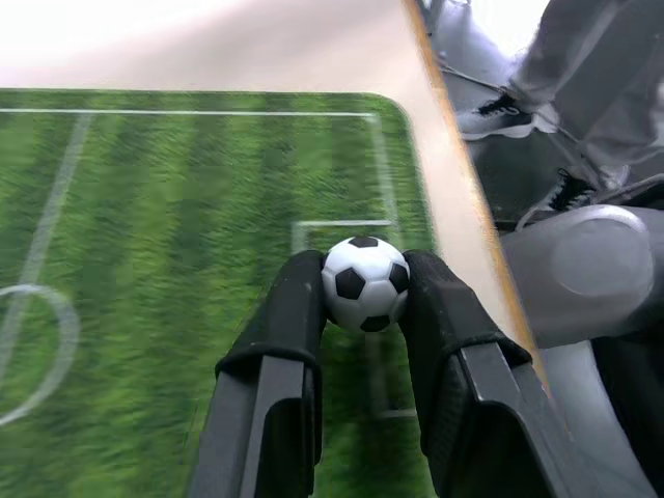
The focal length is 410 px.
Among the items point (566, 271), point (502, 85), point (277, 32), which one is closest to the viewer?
point (277, 32)

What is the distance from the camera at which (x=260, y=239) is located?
0.127 metres

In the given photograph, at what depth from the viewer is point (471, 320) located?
2.65 inches

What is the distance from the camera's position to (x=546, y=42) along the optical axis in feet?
3.074

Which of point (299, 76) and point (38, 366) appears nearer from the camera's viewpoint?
point (38, 366)

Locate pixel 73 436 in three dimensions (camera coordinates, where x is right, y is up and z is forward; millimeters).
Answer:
(-62, -45, 97)

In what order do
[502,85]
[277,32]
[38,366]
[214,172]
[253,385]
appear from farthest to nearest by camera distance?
[502,85] → [277,32] → [214,172] → [38,366] → [253,385]

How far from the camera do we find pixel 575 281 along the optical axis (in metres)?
0.293

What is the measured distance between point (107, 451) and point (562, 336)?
1.041 ft

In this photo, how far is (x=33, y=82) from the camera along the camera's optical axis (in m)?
0.169

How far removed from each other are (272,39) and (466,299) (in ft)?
0.530

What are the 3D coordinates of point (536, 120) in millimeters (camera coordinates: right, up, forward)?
(558, 354, 1105)

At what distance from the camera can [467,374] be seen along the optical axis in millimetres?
60

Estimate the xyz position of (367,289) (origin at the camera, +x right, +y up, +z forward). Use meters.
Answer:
(0.007, -0.008, 0.085)

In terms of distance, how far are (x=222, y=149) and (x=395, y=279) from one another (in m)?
0.090

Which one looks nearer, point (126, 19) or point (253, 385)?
point (253, 385)

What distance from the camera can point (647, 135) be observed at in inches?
35.11

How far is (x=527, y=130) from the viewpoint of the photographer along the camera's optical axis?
3.561 feet

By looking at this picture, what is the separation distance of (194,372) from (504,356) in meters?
0.077

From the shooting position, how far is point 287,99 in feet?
0.529

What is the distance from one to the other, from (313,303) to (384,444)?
1.81 inches

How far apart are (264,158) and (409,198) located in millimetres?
53

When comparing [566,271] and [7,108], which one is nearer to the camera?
[7,108]
